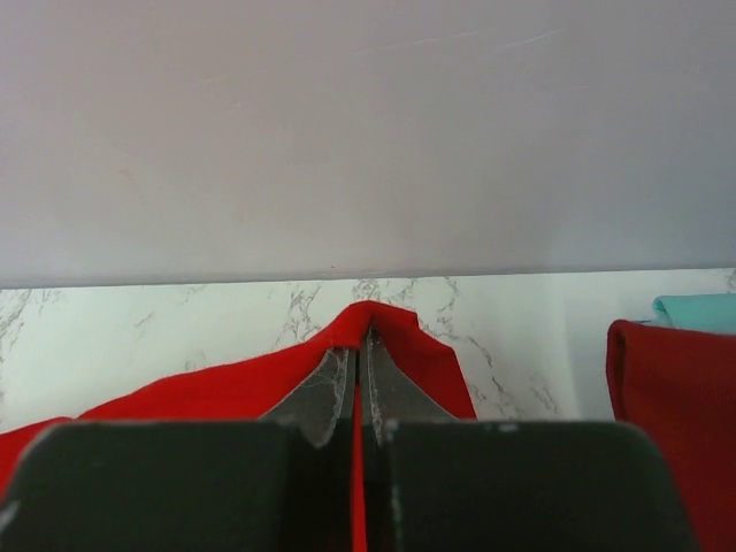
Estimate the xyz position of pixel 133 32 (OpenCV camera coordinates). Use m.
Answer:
(-0.079, -0.084, 0.152)

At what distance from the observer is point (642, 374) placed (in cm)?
12.3

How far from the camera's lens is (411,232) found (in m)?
0.214

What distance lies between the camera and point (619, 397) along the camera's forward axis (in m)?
0.129

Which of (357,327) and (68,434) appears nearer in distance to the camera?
(68,434)

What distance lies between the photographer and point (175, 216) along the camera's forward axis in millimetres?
234

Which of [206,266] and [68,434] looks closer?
[68,434]

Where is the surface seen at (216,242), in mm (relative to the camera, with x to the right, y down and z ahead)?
(-82, -19, 246)

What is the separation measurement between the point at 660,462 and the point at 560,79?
139 mm

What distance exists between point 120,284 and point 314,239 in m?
0.161

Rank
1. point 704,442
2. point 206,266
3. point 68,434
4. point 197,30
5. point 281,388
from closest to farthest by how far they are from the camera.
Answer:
point 68,434 < point 704,442 < point 197,30 < point 281,388 < point 206,266

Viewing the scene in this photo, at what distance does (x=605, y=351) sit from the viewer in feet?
0.621

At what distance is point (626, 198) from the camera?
6.91 inches

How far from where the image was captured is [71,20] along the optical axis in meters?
0.152

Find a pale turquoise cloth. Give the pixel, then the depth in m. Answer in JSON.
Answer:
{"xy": [700, 312], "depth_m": 0.150}

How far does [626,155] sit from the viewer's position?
0.526ft

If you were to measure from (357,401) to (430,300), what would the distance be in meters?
0.143

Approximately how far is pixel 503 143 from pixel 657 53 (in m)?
0.052
